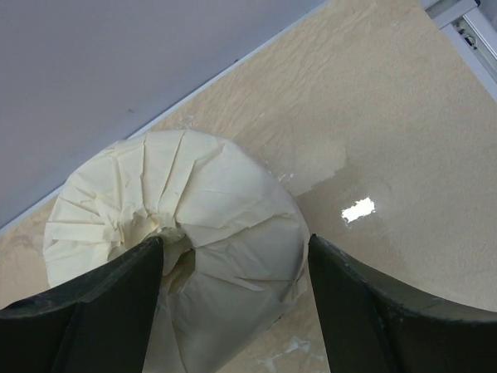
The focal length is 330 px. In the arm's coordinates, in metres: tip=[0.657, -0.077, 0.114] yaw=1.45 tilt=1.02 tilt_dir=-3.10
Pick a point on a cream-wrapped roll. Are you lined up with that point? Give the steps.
Cream-wrapped roll: pixel (183, 193)
Going straight down, the gripper lands at: (235, 243)
Offset right in the image ≈ -0.012 m
Offset up in the image ≈ 0.020 m
Image right, in the arm's axes = (cos(yaw), sin(yaw)) = (cos(1.45), sin(1.45)) = (0.121, 0.993)
Image up, in the arm's axes = (-sin(yaw), cos(yaw)) = (-0.993, 0.121)
Move = offset right * image right + offset up * image up = -0.012 * (0.121, 0.993) + 0.020 * (-0.993, 0.121) = (-0.021, -0.009) m
Target = tip + move = (0.657, -0.077) + (-0.021, -0.009) = (0.636, -0.086) m
Distance to move = sqrt((-0.021)^2 + (-0.009)^2) = 0.023 m
Lined up (within 0.02 m)? 0.023 >= 0.02, so no
